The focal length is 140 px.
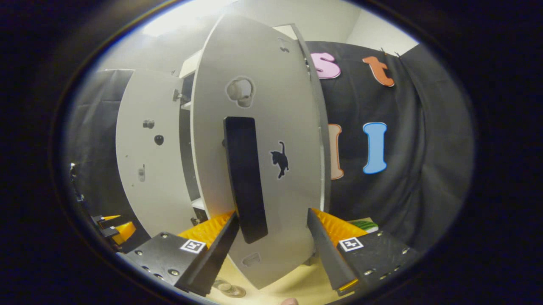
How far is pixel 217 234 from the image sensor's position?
87 millimetres

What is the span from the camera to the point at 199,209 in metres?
0.502

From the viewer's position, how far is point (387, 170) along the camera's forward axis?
0.536 meters

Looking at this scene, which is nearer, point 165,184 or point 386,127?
point 165,184

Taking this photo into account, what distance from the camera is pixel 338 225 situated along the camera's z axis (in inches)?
3.81

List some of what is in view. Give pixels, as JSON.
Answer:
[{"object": "black handle", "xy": [246, 178]}]

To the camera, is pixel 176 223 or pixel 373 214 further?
pixel 373 214

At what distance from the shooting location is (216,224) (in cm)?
10.4

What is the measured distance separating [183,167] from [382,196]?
3.384 feet

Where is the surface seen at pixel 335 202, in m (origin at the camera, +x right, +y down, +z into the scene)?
(0.353, 0.293, 0.655)

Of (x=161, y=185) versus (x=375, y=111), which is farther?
(x=375, y=111)

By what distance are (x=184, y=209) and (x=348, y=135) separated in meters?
0.818

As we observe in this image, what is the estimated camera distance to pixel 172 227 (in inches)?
12.85

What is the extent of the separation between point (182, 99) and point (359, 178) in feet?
3.086

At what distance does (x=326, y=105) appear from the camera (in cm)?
58.6

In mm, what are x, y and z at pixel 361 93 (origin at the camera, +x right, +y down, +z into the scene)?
(466, -365, 517)

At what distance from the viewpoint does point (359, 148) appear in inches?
22.63

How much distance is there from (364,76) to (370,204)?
836 mm
